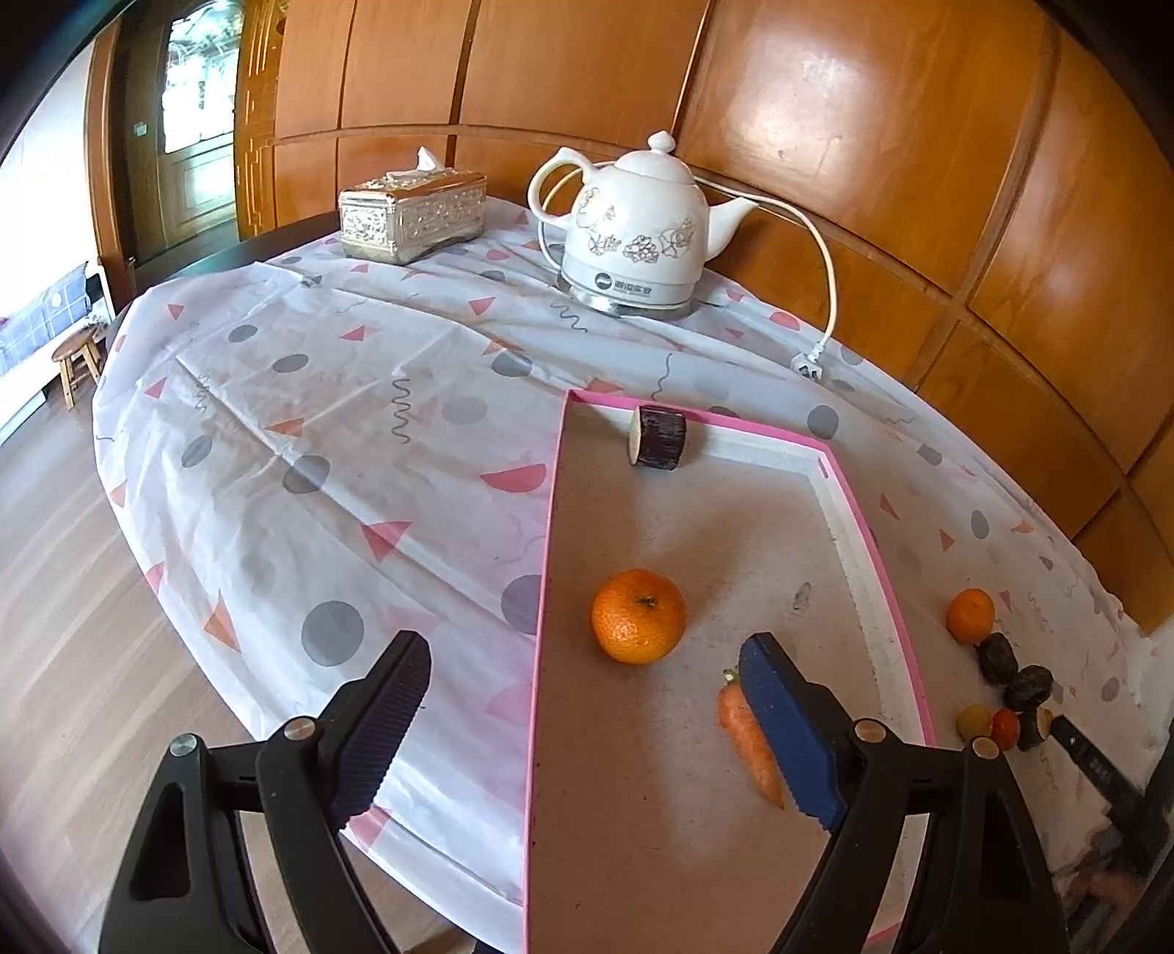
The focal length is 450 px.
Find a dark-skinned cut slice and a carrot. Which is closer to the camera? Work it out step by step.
Dark-skinned cut slice: at (657, 439), depth: about 24.7 cm
Carrot: at (749, 742), depth: about 15.7 cm
Comparison: 15.7 < 24.7
Closer to the camera: carrot
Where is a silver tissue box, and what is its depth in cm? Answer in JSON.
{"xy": [412, 213], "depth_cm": 40.9}
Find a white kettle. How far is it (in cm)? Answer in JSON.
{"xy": [635, 228], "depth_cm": 35.7}
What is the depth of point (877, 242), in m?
0.358
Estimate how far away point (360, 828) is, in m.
0.134
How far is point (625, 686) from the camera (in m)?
0.180
